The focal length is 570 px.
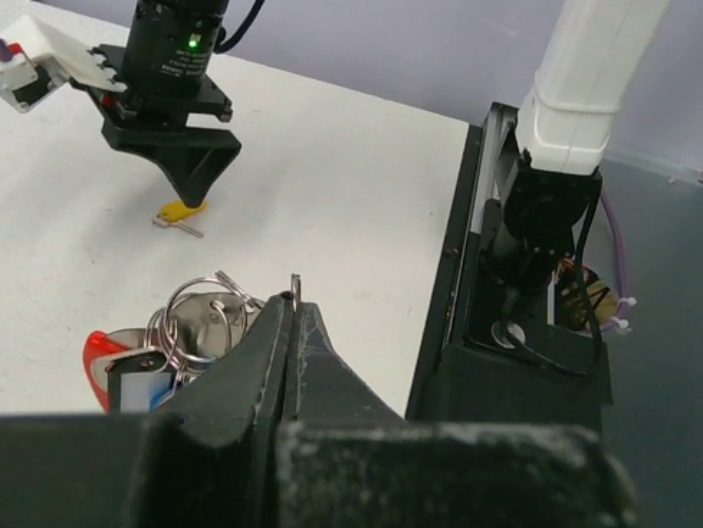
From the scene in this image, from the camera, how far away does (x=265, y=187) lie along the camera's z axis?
0.58m

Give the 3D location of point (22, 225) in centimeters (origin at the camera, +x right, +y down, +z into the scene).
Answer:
(-29.7, -3.5, 48.7)

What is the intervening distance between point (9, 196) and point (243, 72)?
0.34m

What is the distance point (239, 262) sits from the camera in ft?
1.65

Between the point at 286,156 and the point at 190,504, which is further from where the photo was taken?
the point at 286,156

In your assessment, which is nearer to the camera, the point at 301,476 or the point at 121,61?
the point at 301,476

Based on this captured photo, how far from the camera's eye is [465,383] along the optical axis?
18.17 inches

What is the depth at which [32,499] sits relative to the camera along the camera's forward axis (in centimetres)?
3.0

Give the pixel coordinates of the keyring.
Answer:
[201,321]

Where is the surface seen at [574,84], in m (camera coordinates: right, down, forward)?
(0.149, -0.121, 0.385)

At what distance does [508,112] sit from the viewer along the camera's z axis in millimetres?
751

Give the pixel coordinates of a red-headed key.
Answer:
[104, 350]

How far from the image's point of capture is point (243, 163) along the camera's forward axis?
0.60m

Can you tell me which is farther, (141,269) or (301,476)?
(141,269)

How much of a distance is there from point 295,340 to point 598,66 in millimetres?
344

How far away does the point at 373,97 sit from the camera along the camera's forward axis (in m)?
0.73

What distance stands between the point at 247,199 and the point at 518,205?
0.26 m

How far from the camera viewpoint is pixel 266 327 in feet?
0.39

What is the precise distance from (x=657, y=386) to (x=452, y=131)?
14.38 inches
